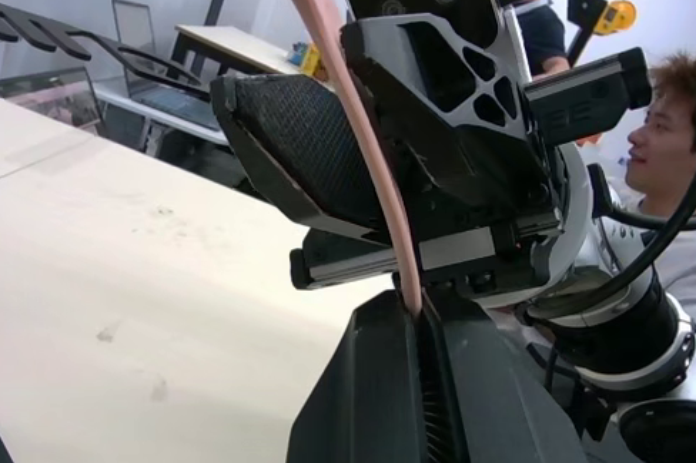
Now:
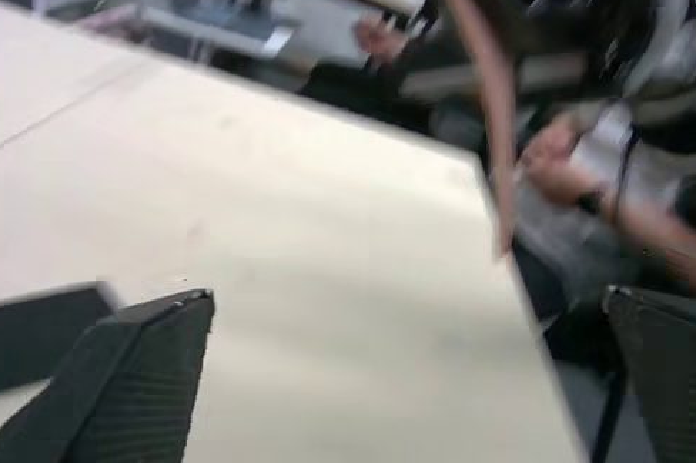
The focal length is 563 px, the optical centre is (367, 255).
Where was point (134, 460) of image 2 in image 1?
on the gripper
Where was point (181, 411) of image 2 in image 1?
on the gripper
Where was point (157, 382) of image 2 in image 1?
on the gripper
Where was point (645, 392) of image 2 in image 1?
on the gripper
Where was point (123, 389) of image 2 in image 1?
on the gripper
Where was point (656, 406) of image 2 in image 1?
on the gripper
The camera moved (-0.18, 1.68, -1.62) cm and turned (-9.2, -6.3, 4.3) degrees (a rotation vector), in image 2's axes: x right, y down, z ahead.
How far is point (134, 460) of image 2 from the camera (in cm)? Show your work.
Match in image 1: it moves with the camera, so can't triangulate
Estimated depth ≈ 6.7 cm
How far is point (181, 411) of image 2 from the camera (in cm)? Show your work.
Match in image 1: it moves with the camera, so can't triangulate
Estimated depth ≈ 8.3 cm
